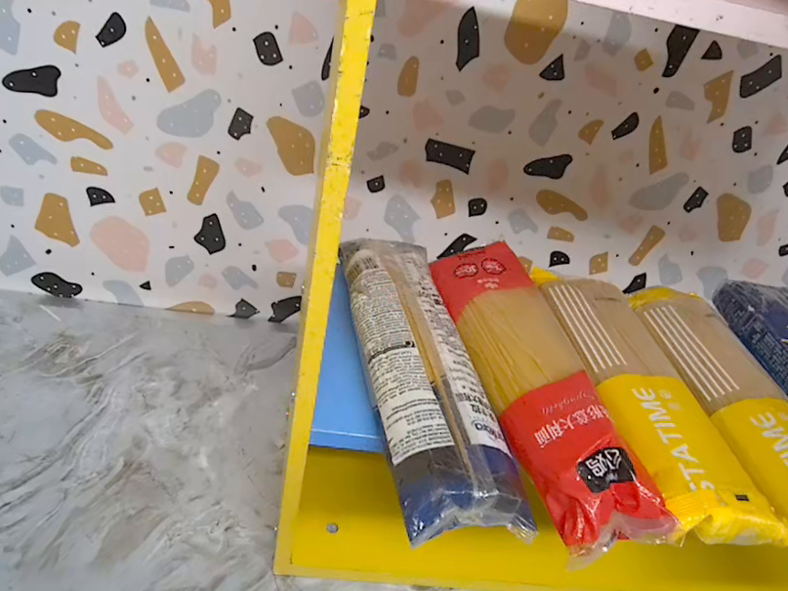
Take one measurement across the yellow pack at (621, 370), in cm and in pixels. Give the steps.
Real span: about 25.5 cm
Edges: (554, 276), (745, 544)
Span in the image = sqrt((745 - 554)^2 + (544 - 276)^2) = 329 px
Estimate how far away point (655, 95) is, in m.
0.667
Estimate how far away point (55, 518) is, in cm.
49.8
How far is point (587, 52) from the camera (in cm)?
63.5
